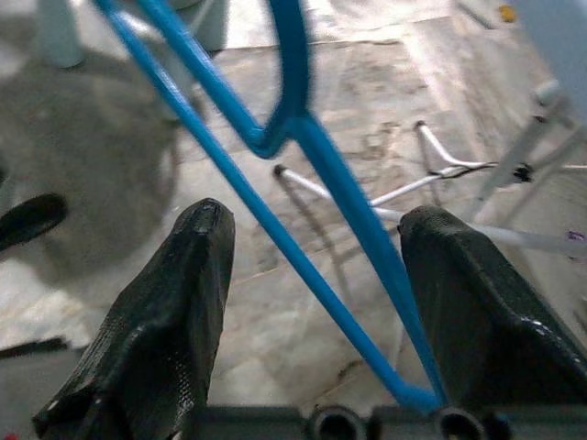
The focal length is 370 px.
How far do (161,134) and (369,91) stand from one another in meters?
0.669

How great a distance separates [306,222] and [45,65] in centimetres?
71.1

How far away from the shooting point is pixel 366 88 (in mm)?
1196

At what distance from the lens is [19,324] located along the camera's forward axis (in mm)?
674

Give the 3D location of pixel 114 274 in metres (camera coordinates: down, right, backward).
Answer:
(0.122, -0.373, -0.768)

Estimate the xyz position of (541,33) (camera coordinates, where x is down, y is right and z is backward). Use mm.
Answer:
(-149, 202, -304)

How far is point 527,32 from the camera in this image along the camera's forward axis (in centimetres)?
31.2

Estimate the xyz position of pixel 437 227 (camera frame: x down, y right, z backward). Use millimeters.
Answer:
(3, 32, -83)

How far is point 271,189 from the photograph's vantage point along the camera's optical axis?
0.960 m

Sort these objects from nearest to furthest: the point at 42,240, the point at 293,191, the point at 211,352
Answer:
the point at 211,352 < the point at 42,240 < the point at 293,191

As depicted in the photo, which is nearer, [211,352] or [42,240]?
[211,352]

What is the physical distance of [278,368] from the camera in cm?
84.2

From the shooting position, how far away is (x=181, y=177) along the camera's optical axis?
0.881 m

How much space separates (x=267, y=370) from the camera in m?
0.832

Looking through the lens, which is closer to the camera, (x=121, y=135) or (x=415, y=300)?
(x=415, y=300)

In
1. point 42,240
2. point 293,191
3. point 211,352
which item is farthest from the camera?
point 293,191

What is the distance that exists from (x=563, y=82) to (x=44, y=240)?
2.793 feet

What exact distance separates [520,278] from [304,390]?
2.875 feet

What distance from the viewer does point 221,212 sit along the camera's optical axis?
0.305 feet

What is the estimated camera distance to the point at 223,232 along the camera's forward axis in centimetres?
8.8

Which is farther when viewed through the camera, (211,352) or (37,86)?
(37,86)

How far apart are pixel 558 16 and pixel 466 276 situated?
0.331 metres

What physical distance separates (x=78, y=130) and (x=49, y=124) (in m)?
0.057
